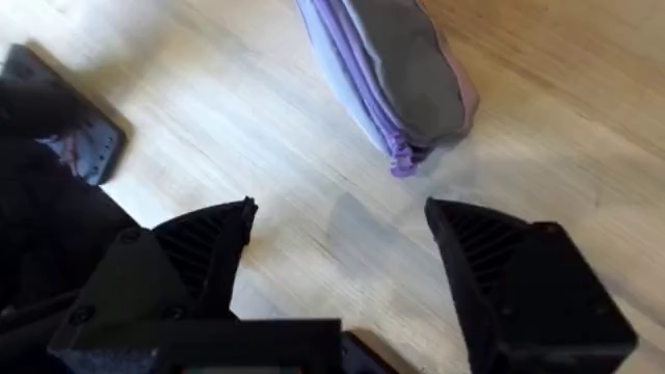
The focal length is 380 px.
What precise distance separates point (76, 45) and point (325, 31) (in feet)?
1.18

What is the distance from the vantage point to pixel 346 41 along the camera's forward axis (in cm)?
20.9

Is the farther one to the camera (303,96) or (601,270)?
(303,96)

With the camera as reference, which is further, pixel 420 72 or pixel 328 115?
pixel 328 115

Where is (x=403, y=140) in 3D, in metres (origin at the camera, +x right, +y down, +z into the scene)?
(0.039, -0.024, 0.220)

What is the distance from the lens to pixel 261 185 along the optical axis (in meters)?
0.35

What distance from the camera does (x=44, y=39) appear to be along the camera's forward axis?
44.4 centimetres

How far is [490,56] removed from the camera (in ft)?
0.91

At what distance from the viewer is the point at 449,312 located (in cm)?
29.8

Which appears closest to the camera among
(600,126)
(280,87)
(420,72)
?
(420,72)

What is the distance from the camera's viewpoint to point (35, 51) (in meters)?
0.45

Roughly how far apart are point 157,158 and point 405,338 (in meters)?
0.30

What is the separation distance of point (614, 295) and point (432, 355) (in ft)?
0.45

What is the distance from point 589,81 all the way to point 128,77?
0.42m

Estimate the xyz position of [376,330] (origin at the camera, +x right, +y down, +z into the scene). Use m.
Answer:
(0.033, 0.126, 0.319)

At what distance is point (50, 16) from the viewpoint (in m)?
0.44

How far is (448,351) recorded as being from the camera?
30.0 centimetres

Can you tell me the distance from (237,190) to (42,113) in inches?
8.65

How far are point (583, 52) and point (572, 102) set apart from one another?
3.4 centimetres

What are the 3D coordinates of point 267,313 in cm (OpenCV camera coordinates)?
(-6.4, 12.2, 35.3)

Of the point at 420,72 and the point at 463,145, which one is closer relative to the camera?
the point at 420,72

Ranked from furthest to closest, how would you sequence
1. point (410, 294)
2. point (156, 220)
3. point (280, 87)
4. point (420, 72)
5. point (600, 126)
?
1. point (156, 220)
2. point (280, 87)
3. point (410, 294)
4. point (600, 126)
5. point (420, 72)

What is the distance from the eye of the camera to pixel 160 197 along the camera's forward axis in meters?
0.39
